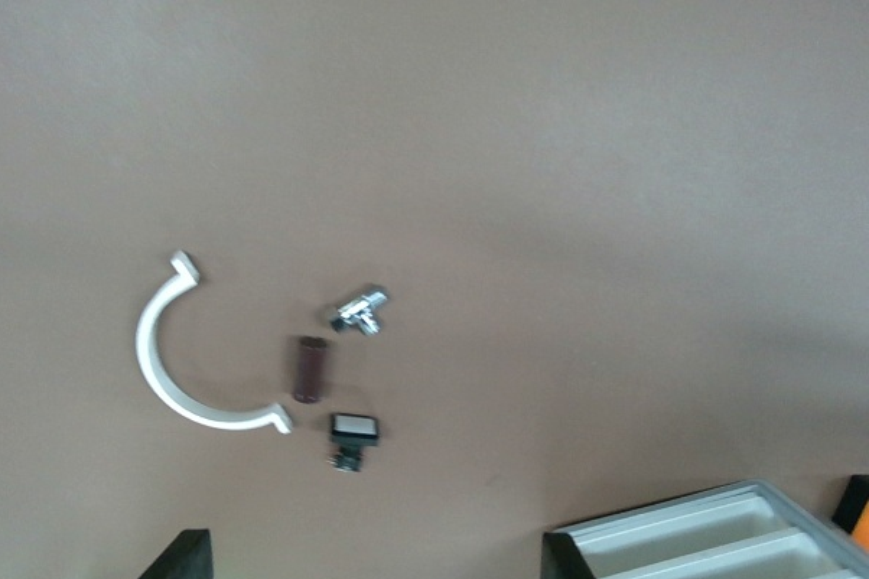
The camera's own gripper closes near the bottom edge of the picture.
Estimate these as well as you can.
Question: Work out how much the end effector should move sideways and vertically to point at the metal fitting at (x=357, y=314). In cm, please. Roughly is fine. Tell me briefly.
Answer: 4cm to the left and 7cm up.

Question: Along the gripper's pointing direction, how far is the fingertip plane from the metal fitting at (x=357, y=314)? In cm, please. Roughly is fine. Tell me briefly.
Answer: Something like 38cm.

